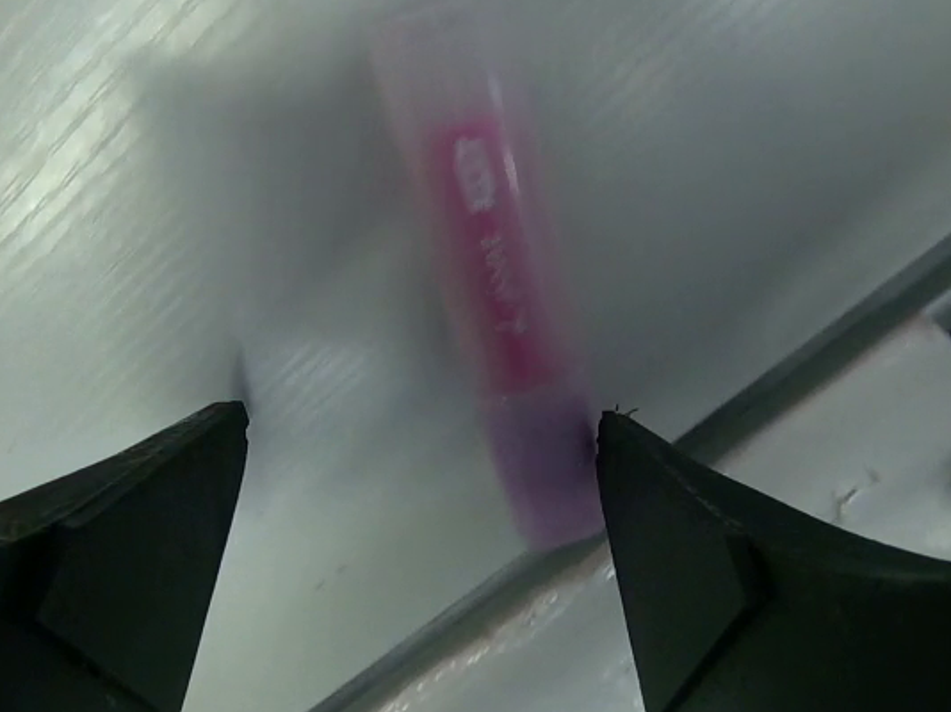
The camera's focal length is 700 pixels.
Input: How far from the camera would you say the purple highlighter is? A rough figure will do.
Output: 5 inches
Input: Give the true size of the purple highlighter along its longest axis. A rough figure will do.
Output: 5 inches
